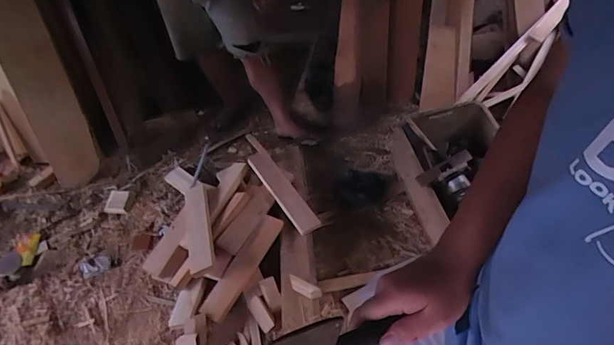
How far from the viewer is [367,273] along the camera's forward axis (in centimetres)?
140.1

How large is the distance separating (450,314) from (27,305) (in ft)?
5.15

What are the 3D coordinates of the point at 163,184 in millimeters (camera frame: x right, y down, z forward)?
(-620, 51, 1804)

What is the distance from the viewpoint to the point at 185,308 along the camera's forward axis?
4.601ft

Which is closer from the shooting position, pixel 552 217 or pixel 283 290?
pixel 552 217

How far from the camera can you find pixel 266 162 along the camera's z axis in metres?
1.67

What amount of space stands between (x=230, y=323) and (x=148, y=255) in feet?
1.40

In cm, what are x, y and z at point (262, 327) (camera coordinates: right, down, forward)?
(-14.1, 49.8, 133.4)

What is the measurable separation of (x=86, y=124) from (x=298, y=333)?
5.957 ft

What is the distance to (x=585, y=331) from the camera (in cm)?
26.2

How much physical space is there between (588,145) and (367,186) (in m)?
1.38

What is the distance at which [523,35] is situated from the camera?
5.054 feet

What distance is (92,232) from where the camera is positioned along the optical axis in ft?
5.49

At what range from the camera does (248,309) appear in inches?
54.07

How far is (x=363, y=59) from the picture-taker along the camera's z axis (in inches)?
69.39

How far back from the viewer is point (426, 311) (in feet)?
1.38

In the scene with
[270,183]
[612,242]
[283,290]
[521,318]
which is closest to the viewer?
[612,242]

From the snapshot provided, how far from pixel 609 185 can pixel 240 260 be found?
1307mm

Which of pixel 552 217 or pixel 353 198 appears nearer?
pixel 552 217

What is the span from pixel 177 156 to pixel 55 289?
0.73 m

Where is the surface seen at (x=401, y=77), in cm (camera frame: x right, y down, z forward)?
(43.4, -43.7, 188.7)

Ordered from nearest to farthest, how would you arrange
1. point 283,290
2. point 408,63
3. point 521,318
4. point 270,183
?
point 521,318 → point 283,290 → point 270,183 → point 408,63

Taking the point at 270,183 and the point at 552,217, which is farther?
the point at 270,183
